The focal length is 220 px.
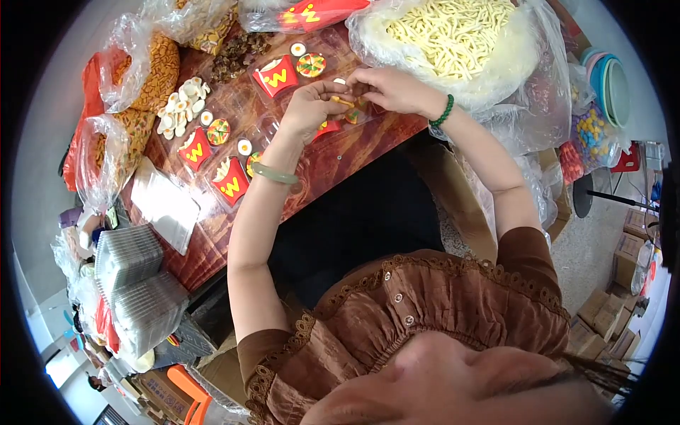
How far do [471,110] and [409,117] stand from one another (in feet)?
0.400

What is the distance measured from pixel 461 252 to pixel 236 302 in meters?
1.179

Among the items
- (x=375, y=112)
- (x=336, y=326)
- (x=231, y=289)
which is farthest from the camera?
(x=375, y=112)

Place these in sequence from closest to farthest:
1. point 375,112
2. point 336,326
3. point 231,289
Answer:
point 336,326 → point 231,289 → point 375,112

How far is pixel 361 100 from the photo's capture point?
0.333m

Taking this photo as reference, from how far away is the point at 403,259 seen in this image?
10.86 inches

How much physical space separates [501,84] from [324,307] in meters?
0.486

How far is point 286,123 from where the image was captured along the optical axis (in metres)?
0.261

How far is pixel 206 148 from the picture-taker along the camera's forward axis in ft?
1.231

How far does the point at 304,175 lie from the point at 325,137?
81 millimetres

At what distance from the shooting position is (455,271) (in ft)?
0.833

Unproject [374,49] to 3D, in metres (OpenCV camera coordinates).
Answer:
(0.052, -0.296, 0.296)

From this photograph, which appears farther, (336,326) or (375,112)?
(375,112)

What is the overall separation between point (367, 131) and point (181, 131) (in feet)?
1.422

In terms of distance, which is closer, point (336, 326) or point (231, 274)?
point (336, 326)

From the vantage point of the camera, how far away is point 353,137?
1.259ft

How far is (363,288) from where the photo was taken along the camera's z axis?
275 millimetres

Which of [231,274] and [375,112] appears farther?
[375,112]

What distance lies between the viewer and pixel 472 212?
61.1cm

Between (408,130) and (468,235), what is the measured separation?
0.597 m

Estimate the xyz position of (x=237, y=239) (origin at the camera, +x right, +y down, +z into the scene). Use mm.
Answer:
(-157, 32, 286)

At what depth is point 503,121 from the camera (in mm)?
342

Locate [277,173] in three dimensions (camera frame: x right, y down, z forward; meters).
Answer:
(-0.093, -0.060, 0.284)
